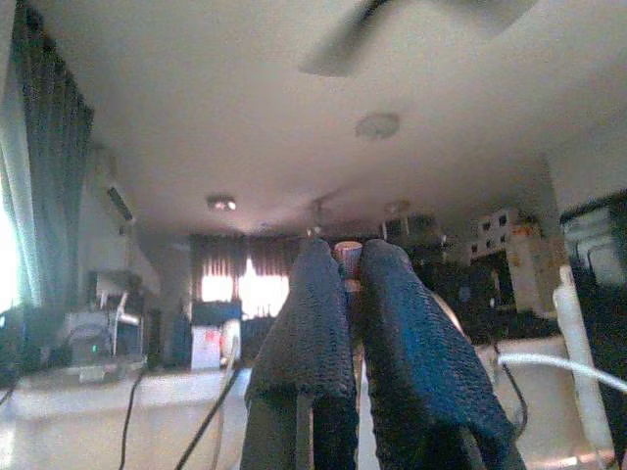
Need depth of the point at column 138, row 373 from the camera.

52.4 cm

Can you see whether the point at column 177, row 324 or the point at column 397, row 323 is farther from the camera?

The point at column 177, row 324

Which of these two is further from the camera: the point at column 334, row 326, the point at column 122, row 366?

The point at column 122, row 366

